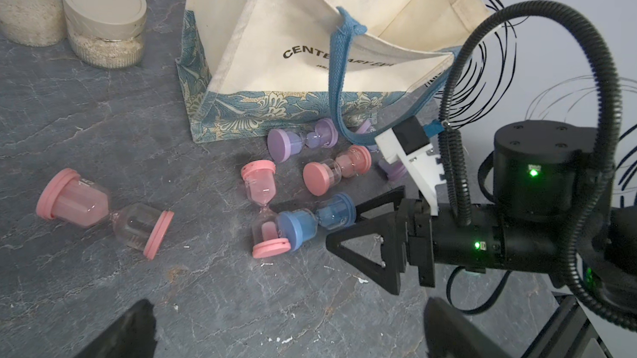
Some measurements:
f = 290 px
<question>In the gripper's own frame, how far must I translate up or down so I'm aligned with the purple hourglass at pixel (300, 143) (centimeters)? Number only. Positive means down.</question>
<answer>9.3</answer>
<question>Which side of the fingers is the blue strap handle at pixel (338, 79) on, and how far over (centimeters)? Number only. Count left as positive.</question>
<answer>-4.7</answer>
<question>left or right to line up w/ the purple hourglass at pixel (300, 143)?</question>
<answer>right</answer>
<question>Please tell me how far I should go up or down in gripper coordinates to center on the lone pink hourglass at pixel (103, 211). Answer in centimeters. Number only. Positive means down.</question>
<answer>8.5</answer>
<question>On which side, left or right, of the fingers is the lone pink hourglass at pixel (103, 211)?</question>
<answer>left</answer>
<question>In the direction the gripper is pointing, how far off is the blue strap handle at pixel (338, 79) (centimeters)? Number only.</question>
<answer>20.6</answer>
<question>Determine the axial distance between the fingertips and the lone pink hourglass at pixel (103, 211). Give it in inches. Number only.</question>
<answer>5.9</answer>
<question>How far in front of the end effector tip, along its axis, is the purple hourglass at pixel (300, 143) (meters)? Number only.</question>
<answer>0.299</answer>
